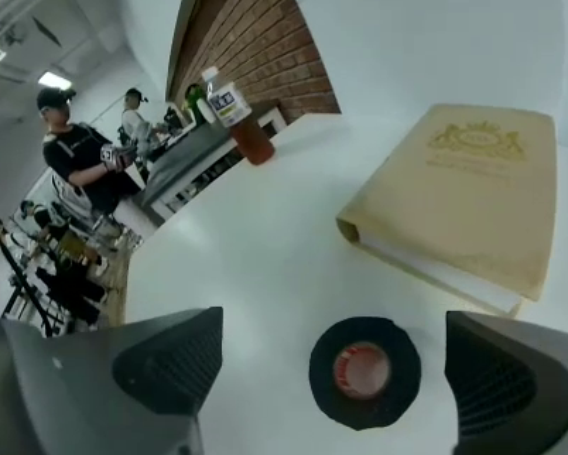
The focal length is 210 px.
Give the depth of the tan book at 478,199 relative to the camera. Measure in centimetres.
About 13.6 centimetres.
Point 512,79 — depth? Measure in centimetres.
That's 13.0 centimetres.
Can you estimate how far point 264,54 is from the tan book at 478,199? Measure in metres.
The distance is about 0.978 metres.
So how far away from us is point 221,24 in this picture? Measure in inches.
It's 31.5 inches away.
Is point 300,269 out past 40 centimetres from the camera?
No.
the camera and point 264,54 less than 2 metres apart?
Yes.
